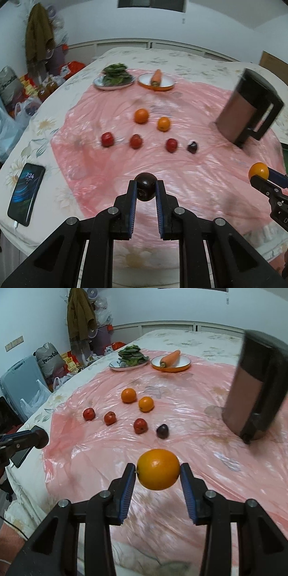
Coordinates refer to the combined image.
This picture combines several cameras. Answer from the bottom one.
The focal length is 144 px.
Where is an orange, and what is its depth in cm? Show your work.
Location: (158, 469)
Edges: (136, 469), (180, 469)
Size in the image = 180 - 136 = 44 px
Physical size: about 3.6 cm
Distance from the camera = focal length * physical size / size in the image = 144 * 3.6 / 44 = 11.8 cm
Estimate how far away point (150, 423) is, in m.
0.34
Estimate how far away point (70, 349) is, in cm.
150.6
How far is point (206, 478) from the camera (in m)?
0.22
